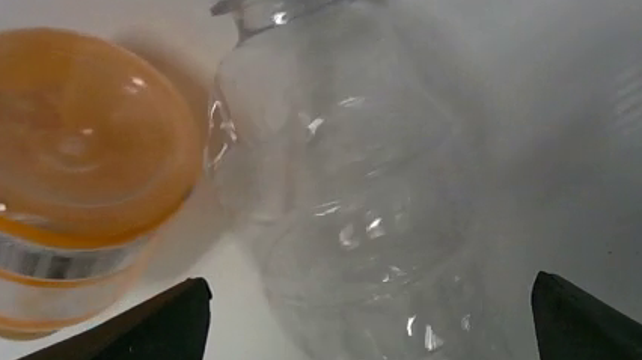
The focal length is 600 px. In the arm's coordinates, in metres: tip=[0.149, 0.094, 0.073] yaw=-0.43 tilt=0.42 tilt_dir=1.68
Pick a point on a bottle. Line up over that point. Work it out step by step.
Bottle: at (350, 163)
Spot straight below the gripper: (412, 195)
Error right in the image ≈ -0.020 m
Error up in the image ≈ 0.011 m
Image right, in the arm's axes = (cos(yaw), sin(yaw)) = (cos(-0.43), sin(-0.43)) = (0.909, -0.417)
Image up, in the arm's axes = (-sin(yaw), cos(yaw)) = (0.417, 0.909)
Move = error right × image right + error up × image up = -0.020 × (0.909, -0.417) + 0.011 × (0.417, 0.909) = (-0.014, 0.018) m
Goal = tip + move = (0.149, 0.094) + (-0.014, 0.018) = (0.135, 0.112) m
Distance to move = √((-0.014)² + 0.018²) = 0.023 m
Lined up already (within 0.02 m)? 0.023 ≥ 0.02, so no
